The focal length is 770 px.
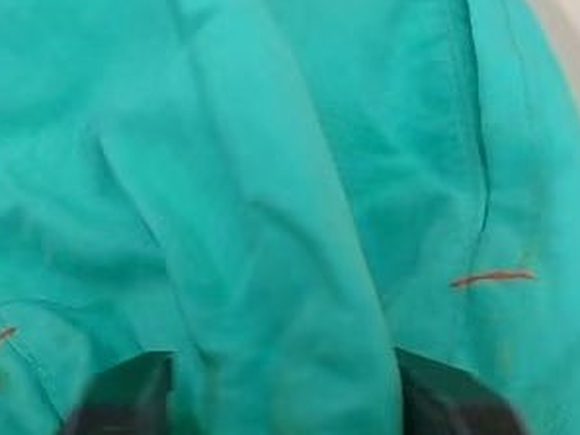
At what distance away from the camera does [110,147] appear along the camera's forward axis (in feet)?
0.405

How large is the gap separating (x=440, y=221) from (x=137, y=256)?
0.045 metres

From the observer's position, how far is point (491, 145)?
11.5cm

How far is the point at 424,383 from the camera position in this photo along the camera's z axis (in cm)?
7.7

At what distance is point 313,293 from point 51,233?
5.5cm

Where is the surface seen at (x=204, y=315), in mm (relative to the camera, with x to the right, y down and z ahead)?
(-11, 13, 98)

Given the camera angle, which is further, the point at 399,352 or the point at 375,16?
the point at 375,16

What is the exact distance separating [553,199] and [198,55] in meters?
0.054

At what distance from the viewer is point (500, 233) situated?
0.106 meters

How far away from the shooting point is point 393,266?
106 mm

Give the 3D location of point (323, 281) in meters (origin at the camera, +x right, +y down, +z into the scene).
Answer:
(0.004, 0.008, 0.090)

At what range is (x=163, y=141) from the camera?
11.6cm

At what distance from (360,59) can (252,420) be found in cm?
6.4

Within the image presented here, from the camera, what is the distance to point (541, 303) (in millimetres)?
100

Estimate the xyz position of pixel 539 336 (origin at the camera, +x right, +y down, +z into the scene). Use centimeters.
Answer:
(3.1, 1.5, 9.8)

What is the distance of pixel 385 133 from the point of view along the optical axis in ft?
0.386

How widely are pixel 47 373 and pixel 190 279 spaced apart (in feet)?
0.087

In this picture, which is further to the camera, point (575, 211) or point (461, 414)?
point (575, 211)

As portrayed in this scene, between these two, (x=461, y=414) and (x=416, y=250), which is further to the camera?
(x=416, y=250)

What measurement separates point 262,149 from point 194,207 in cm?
1.3

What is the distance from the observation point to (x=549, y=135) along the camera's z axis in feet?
0.388
